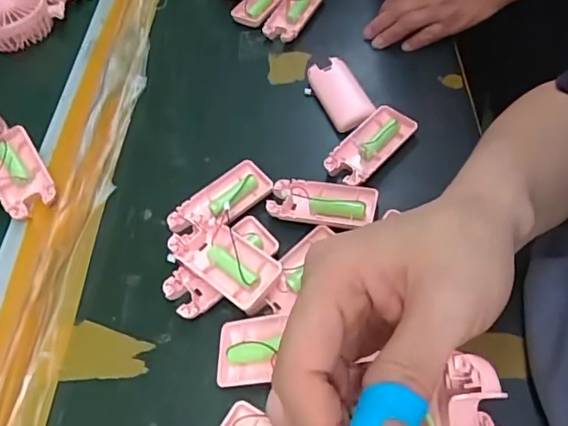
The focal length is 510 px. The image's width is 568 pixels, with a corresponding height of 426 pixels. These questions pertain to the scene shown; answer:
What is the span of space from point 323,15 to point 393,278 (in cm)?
47.5

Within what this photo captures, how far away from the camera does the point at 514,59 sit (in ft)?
1.990

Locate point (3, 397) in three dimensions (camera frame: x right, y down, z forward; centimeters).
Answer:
(-20.3, 13.1, 40.2)

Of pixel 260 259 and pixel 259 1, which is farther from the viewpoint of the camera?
pixel 259 1

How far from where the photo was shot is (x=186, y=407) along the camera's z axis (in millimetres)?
391

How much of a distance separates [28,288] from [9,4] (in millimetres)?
353

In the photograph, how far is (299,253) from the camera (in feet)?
1.401

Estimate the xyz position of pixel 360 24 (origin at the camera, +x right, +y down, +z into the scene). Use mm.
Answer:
(91, -223, 572)

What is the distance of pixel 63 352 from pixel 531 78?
61.6 centimetres

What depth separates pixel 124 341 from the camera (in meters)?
0.427

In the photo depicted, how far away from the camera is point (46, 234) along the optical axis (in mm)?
465

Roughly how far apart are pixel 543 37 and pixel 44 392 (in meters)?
0.631

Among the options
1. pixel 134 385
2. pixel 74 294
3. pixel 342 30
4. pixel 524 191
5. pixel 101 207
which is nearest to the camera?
pixel 524 191

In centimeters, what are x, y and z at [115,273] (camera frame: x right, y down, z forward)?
(-14.6, 5.1, 46.3)

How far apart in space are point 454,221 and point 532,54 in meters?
0.522

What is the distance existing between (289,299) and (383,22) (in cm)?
31.0

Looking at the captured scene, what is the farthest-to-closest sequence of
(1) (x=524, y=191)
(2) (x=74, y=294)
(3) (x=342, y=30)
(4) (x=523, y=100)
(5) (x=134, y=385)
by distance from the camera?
(3) (x=342, y=30) > (2) (x=74, y=294) > (5) (x=134, y=385) > (4) (x=523, y=100) > (1) (x=524, y=191)

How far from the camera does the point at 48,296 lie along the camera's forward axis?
45.0 cm

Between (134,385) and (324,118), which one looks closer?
(134,385)

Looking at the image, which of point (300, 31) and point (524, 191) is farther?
point (300, 31)

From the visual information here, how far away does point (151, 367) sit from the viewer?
1.353 ft

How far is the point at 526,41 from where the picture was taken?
585mm

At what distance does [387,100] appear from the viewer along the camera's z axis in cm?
50.1
